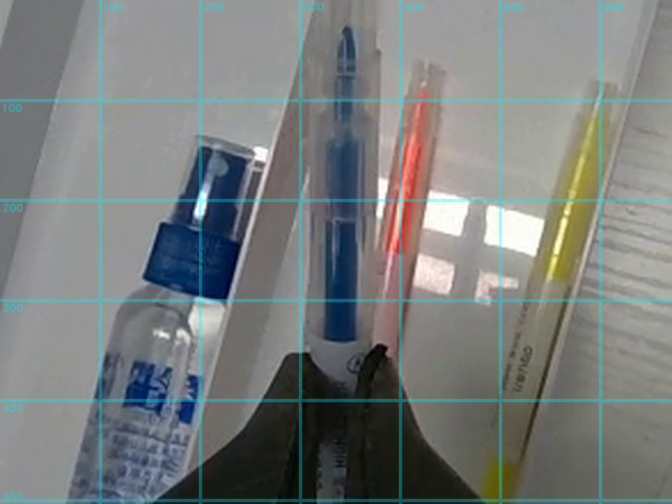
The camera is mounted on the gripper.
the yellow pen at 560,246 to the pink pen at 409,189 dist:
4.3 centimeters
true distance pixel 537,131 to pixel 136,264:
11.7 centimeters
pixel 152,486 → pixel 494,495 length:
8.8 centimeters
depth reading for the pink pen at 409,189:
24.2 centimeters
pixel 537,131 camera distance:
23.6 centimeters
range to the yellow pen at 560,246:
23.3 centimeters
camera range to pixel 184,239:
23.4 centimeters
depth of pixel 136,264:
25.8 centimeters
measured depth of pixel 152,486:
22.9 centimeters
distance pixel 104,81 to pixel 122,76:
0.6 centimeters
